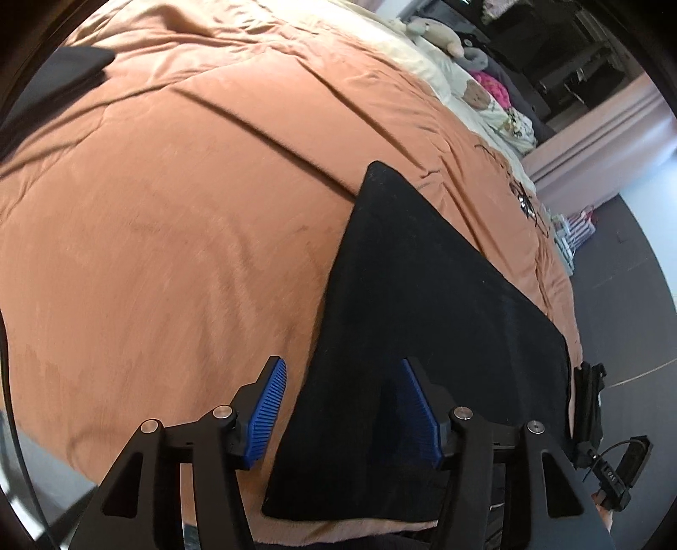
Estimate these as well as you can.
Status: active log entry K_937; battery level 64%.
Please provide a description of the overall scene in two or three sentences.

A piece of black fabric lies at the edge of a bed covered with a peach-coloured spread, with a two-fingered gripper positioned in the foreground. Another dark item rests on the bed at the left, and a soft toy and assorted fabrics are visible towards the far end. Part of a second gripper can be seen at the right, near a grey floor.

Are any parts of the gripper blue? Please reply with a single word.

Yes

Distance of the brown bedspread near column 191, row 212 from the lens? Use millimetres. No need to be exact. Number only.

150

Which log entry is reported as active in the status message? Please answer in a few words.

Log entry K_937.

The surface at column 292, row 250 — depth? Use millimetres. No need to be exact. Number only.

181

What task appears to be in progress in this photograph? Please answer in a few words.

Handling or folding dark fabric.

